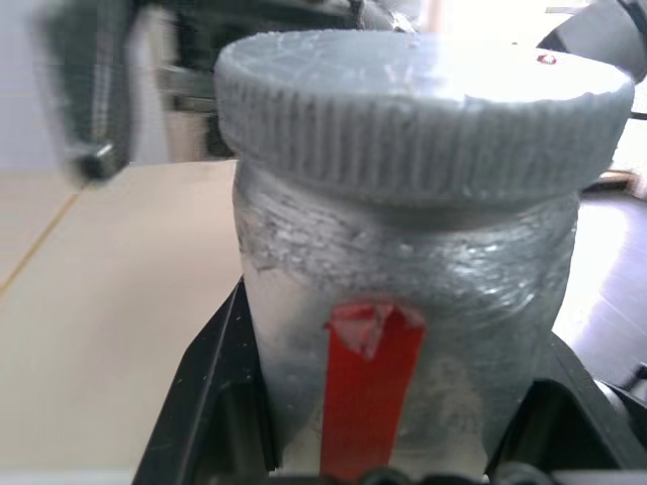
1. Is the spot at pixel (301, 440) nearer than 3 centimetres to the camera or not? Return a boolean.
false
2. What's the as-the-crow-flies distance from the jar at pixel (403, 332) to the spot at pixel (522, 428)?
around 2.8 centimetres
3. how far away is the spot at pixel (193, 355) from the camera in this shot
around 6.3 centimetres
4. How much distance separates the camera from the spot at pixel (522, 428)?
around 6.3 centimetres
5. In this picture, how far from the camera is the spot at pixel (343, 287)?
around 5.6 centimetres
